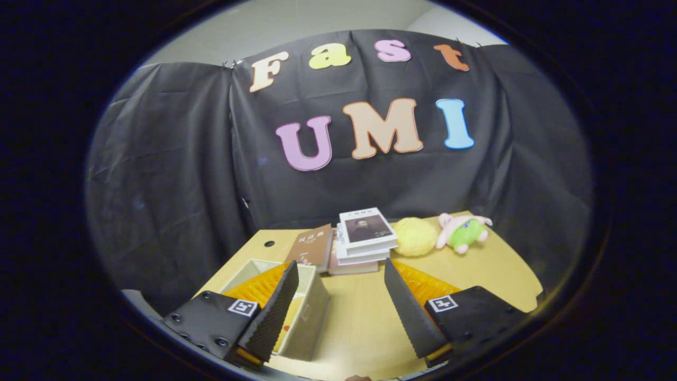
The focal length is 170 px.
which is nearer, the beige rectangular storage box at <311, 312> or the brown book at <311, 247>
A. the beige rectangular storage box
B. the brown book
A
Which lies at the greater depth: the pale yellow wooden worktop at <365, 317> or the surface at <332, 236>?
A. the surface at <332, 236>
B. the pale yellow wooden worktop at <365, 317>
A
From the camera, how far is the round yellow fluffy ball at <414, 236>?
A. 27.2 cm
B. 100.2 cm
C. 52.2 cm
C
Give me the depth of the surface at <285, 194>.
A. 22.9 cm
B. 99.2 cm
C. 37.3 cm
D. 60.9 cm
B
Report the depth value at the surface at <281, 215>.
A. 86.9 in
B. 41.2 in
B
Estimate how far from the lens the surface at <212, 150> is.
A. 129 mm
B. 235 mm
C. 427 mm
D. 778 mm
D
